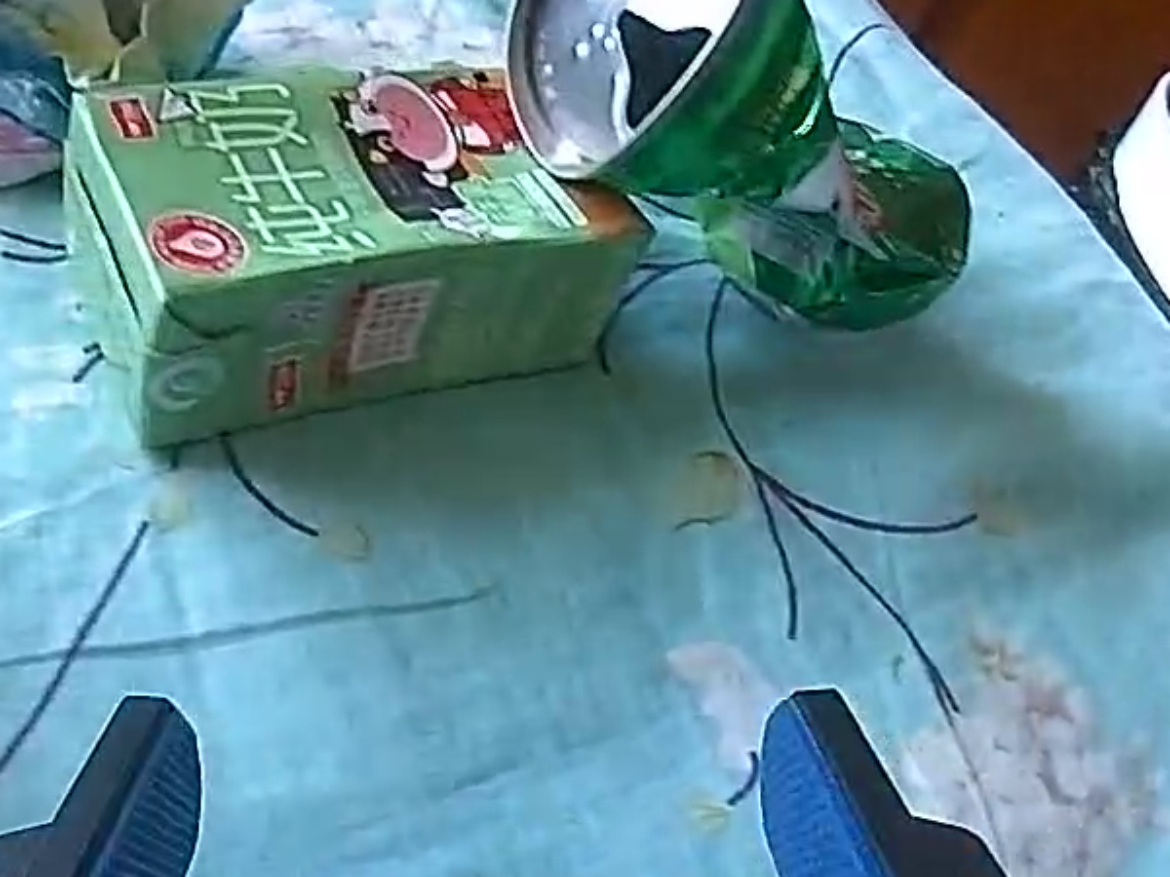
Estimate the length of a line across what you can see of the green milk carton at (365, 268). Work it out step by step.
Actual size ≈ 5.9 cm
Edges: (325, 70), (391, 396)
Size in the image = sqrt((391 - 325)^2 + (396 - 70)^2) = 333 px
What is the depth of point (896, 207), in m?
0.23
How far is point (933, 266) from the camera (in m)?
0.23
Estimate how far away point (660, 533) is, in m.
0.22
